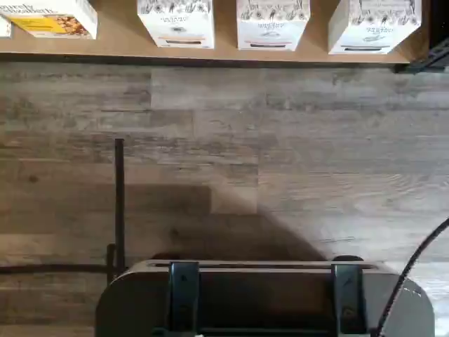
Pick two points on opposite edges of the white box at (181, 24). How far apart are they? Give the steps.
Physical size ≈ 12.5 cm
Edge pixels: (144, 24), (213, 24)
Size in the image = 213 − 144 = 69 px
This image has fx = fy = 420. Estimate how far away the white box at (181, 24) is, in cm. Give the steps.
Distance from the camera = focal length × physical size / size in the image = 420 × 12.5 / 69 = 76.1 cm
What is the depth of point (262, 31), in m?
0.760
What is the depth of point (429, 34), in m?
0.870
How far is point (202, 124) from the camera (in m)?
0.965
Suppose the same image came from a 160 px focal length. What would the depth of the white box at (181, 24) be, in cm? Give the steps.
Distance from the camera = focal length × physical size / size in the image = 160 × 12.5 / 69 = 29.0 cm
